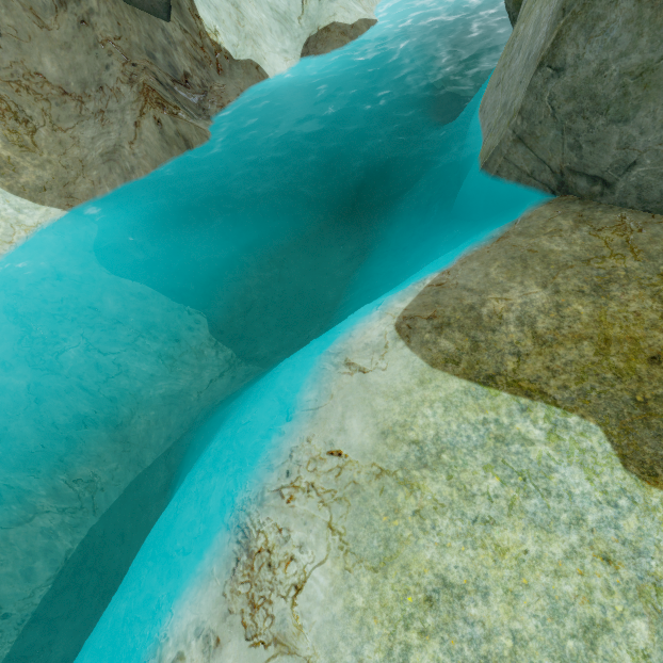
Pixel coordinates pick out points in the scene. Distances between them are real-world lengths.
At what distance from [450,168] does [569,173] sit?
5.81m

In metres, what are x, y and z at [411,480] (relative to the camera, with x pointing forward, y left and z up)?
(4.89, -1.14, -2.12)

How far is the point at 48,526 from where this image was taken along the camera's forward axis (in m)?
11.2

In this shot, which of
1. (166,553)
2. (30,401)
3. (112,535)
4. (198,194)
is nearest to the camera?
(166,553)

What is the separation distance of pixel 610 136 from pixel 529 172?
177 centimetres

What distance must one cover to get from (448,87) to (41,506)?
96.0 feet

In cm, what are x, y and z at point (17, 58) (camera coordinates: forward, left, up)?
(1243, 1159, 1009)

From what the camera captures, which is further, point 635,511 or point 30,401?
point 30,401

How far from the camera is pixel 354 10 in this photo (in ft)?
54.0

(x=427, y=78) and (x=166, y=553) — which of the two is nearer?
(x=166, y=553)

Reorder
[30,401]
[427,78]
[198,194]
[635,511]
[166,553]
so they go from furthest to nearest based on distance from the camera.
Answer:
[427,78] > [198,194] > [30,401] > [166,553] > [635,511]

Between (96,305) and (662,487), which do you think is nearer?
(662,487)

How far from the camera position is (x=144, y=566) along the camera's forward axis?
231 inches

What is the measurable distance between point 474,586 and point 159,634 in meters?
4.43

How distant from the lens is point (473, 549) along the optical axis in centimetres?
430

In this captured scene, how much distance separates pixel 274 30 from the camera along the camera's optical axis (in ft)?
52.7

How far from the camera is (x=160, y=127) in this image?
12.5 meters

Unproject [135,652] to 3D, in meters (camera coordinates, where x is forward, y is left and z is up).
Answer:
(4.92, 2.82, -4.63)

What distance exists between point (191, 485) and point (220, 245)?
35.0 ft

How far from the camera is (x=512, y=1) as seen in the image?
11486 millimetres

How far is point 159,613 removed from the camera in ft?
16.8

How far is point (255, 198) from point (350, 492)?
13323mm

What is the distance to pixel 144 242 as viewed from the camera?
1326cm
